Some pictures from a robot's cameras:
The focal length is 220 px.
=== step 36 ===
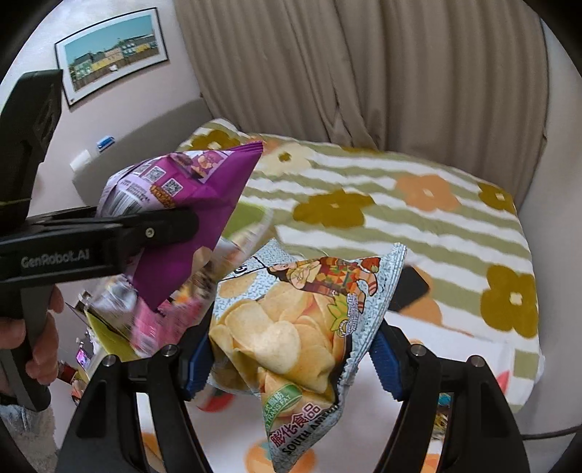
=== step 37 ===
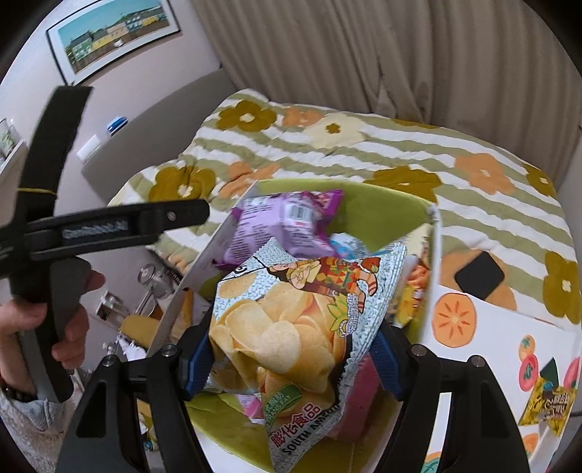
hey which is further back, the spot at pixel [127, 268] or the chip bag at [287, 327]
the spot at pixel [127, 268]
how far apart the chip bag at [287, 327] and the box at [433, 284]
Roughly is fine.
15 cm
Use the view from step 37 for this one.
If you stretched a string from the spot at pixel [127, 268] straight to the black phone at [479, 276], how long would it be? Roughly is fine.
163 cm
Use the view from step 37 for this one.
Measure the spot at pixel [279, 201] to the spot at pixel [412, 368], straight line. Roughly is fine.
18 cm
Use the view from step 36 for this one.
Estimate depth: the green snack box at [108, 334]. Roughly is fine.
26 cm
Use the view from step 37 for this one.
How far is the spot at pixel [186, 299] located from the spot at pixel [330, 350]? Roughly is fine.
19 cm
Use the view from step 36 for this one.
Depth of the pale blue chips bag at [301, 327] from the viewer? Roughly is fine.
8 cm
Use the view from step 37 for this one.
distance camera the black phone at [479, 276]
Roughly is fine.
45 cm
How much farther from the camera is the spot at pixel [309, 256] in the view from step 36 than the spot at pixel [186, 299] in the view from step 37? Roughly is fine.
46 cm
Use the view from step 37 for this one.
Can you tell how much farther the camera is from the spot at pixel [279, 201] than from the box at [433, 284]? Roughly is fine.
5 cm
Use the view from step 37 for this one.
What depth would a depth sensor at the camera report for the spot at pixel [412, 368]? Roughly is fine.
7 cm
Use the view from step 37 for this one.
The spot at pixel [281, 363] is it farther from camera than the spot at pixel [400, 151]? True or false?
false
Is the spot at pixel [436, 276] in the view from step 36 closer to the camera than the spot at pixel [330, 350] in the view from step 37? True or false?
false
